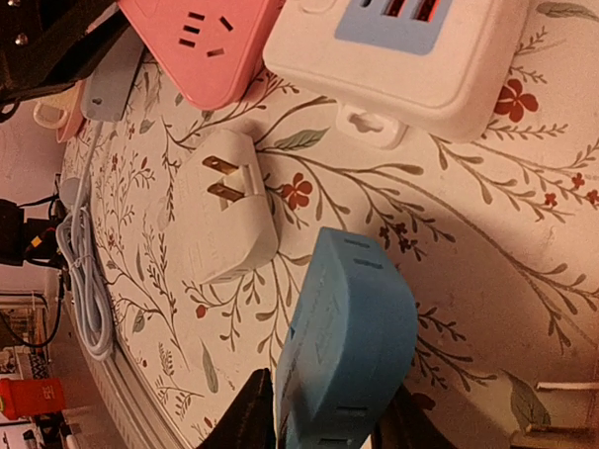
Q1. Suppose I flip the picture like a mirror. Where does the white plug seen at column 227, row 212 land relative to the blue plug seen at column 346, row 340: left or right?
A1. right

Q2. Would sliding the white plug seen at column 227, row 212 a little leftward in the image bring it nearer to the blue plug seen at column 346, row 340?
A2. no

